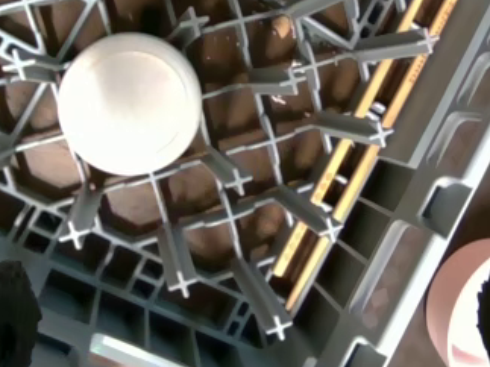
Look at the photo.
[request] left or right of the jaws: the chopsticks
[reply] right
[request] Is the dish rack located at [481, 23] left or right of the gripper, and by how much, in cm? No need to be exact. Write numbers in words.
[reply] fourteen centimetres to the right
[request] lateral offset of the white cup from the gripper fingers, in cm? No need to be exact. Write numbers in words.
[reply] five centimetres to the left
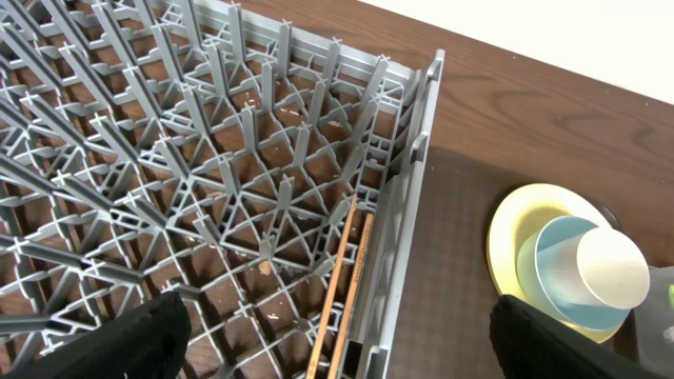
[request] left or right of the jaws: the light blue bowl located at [561, 232]
[reply] right
[request] Is the small white cup located at [610, 267] left or right of the gripper, and by how much, in cm? No need to be exact. Write numbers in words.
[reply] twenty-five centimetres to the right
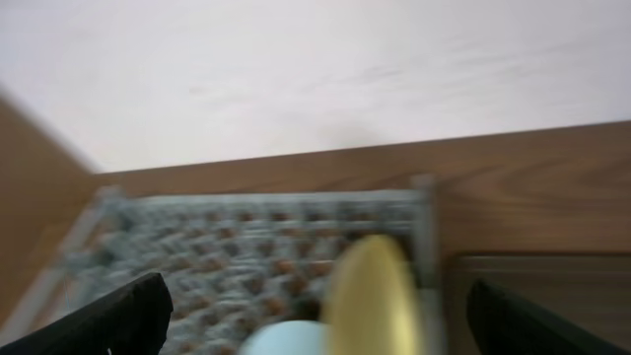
[request] left or right of the jaws: the blue bowl located at [281, 339]
[reply] left
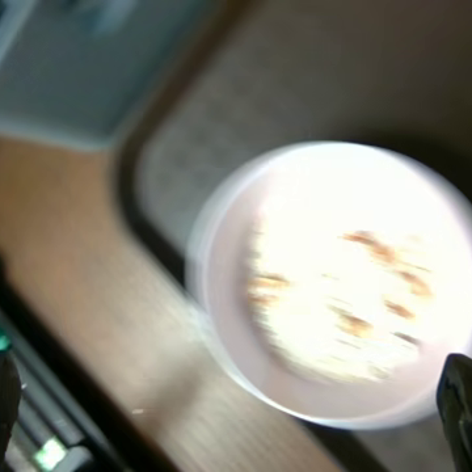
[request] left or right of the jaws: the rice located at [333, 295]
[reply] right
